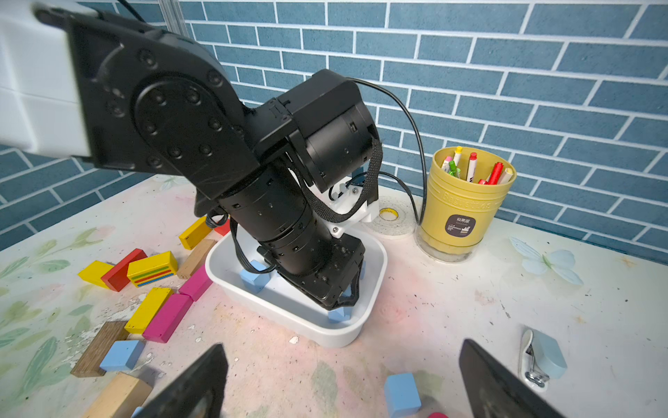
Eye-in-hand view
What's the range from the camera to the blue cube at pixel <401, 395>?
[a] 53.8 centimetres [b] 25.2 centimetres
[b] 25.2 centimetres
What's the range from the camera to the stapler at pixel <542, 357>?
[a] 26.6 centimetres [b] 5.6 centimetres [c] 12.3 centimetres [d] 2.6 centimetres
[a] 26.6 centimetres
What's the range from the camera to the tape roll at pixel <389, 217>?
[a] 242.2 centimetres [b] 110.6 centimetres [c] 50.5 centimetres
[c] 50.5 centimetres
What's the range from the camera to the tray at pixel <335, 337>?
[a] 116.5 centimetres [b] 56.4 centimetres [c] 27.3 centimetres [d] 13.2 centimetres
[c] 27.3 centimetres
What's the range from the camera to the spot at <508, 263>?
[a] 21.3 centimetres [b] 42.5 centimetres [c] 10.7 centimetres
[b] 42.5 centimetres
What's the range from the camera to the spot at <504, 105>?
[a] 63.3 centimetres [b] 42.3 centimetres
[b] 42.3 centimetres
